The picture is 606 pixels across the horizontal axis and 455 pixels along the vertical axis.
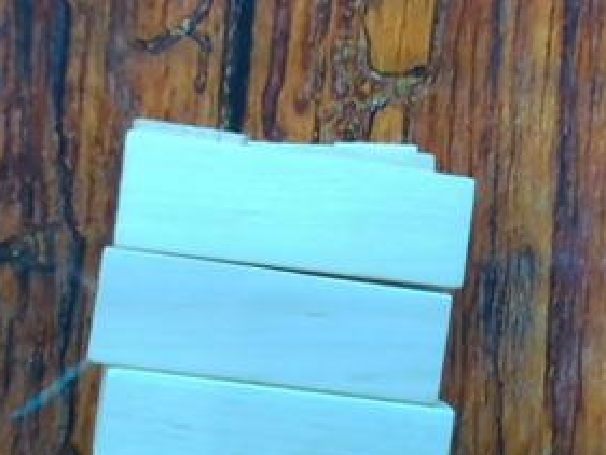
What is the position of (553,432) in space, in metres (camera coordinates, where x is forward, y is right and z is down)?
(0.297, 0.078, 0.064)

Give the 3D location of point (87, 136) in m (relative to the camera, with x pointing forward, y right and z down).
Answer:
(0.296, -0.063, -0.026)

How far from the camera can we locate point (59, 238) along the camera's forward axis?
295 mm

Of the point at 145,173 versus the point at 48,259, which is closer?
the point at 145,173

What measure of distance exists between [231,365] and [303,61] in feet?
0.39

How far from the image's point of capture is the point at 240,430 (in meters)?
0.21

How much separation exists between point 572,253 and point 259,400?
13.2 centimetres

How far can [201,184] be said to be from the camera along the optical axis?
8.29 inches

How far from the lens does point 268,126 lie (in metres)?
0.30

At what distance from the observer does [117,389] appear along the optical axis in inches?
8.20

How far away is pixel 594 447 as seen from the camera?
29.7 centimetres

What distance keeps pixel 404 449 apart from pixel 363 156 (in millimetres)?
65

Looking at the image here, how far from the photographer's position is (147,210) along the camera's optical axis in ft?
0.69

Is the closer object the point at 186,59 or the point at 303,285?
the point at 303,285

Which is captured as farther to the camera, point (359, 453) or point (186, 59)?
point (186, 59)

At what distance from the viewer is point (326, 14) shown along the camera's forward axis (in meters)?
0.30

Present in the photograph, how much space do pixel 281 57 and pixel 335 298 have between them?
0.11m

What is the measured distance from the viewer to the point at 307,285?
0.21 m

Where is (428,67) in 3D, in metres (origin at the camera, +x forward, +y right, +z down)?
(0.299, 0.038, -0.049)

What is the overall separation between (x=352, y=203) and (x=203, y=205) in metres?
0.03
